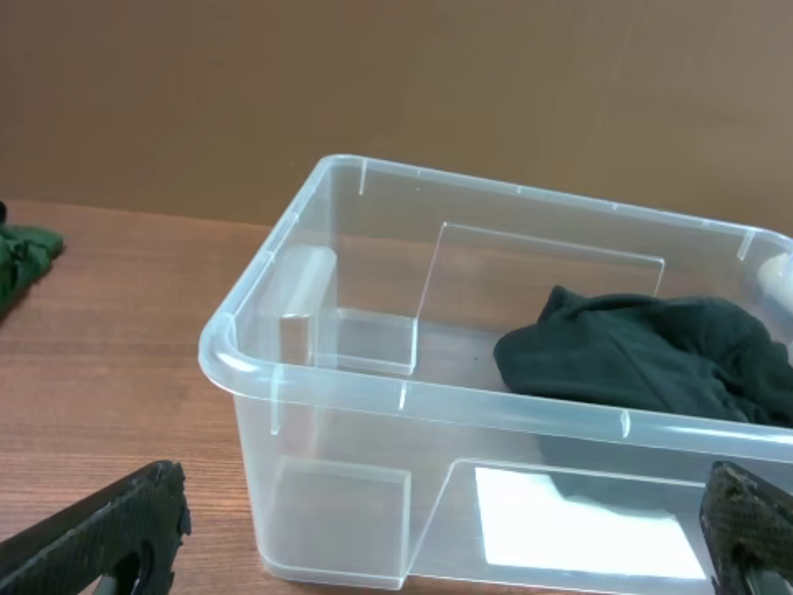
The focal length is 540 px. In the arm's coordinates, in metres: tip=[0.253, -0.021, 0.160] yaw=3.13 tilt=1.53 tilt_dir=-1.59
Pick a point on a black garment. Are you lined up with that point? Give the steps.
Black garment: pixel (661, 354)
Where the gripper would land if it went straight down: below the picture
Gap right in the picture ≈ 0.168 m
Gap up in the picture ≈ 0.236 m
Picture right, in the arm's axes = (cos(yaw), sin(yaw)) = (cos(3.13), sin(3.13)) = (-1.000, 0.012)
Picture up, in the arm's axes = (-sin(yaw), cos(yaw)) = (-0.012, -1.000)
Move = gap right · picture right + gap up · picture up = 0.168 · (-1.000, 0.012) + 0.236 · (-0.012, -1.000) = (-0.171, -0.234) m
New position = tip + move = (0.253, -0.021) + (-0.171, -0.234) = (0.082, -0.255) m
Length of the move = √((-0.171)² + (-0.234)²) = 0.290 m
Lined up (within 0.02 m)? 0.290 ≥ 0.02, so no
